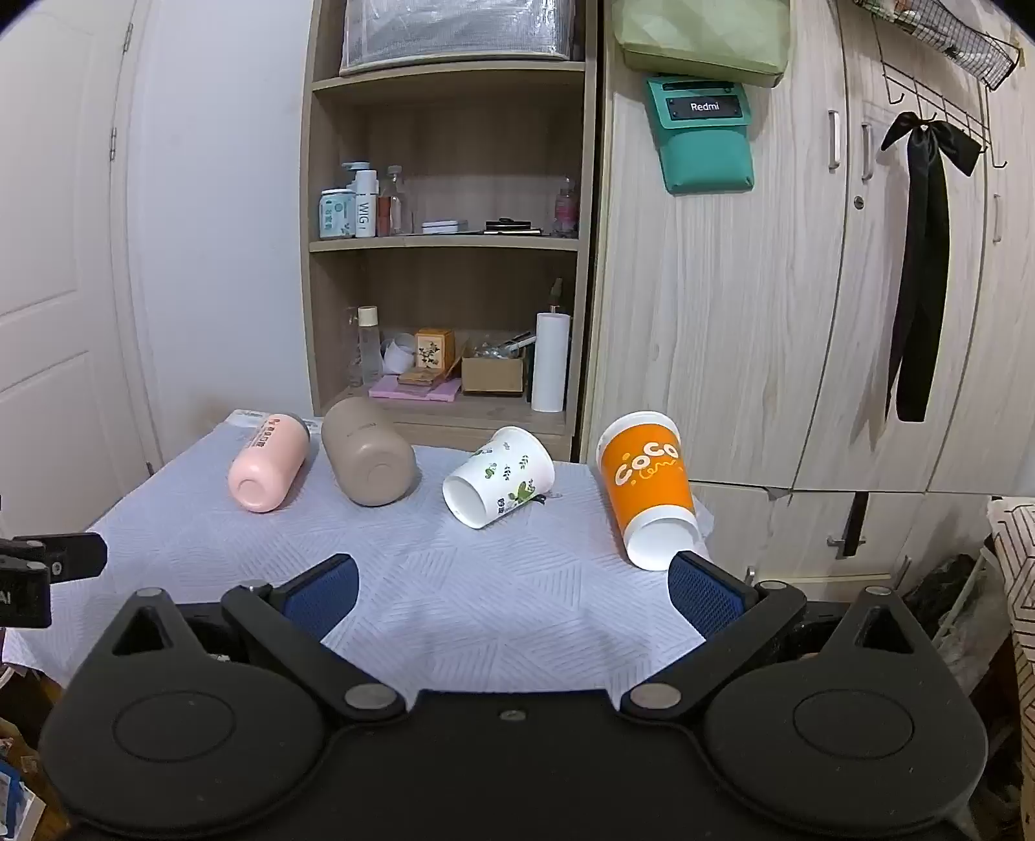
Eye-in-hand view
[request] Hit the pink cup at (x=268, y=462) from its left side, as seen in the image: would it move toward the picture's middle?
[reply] Yes.
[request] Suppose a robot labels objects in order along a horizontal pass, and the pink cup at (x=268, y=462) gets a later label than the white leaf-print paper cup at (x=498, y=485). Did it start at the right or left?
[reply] Right.
